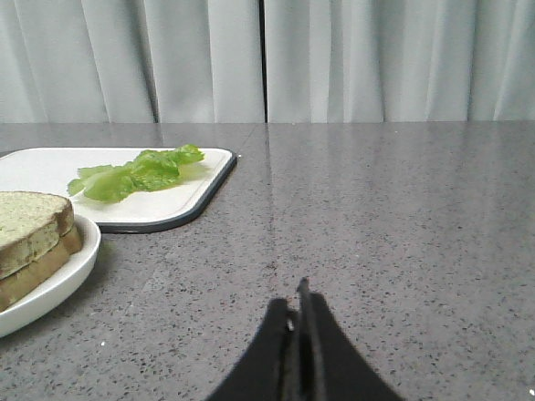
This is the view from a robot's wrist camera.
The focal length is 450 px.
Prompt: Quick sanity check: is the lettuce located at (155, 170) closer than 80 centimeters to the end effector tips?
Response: yes

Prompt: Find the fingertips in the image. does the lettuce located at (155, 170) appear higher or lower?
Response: The lettuce located at (155, 170) is higher in the image.

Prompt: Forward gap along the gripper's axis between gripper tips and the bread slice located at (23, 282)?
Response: 16.0 centimeters in the pointing direction.

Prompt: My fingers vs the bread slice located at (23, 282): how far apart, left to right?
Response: 17.7 centimeters left, more or less.

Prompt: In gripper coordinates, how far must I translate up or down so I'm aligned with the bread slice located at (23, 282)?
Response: Move the gripper 7.8 centimeters down.

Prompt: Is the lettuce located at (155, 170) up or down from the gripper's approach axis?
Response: Move the gripper down.

